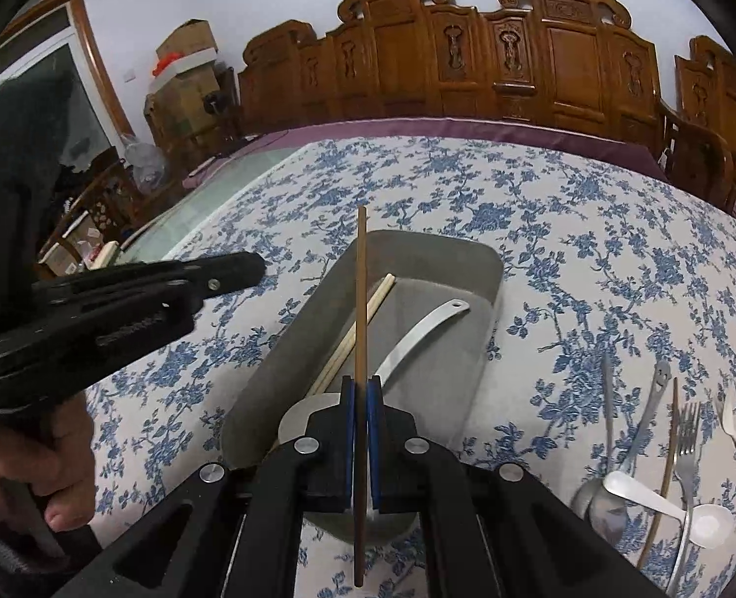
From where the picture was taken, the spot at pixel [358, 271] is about 6.4 in away.
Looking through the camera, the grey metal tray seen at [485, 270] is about 8.6 in away.
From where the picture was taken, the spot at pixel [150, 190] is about 51.1 in away.
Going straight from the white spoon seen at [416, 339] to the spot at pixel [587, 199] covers 12.8 in.
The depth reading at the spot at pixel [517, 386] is 7.3 in.
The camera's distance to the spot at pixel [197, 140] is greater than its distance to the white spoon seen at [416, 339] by 44.1 in.
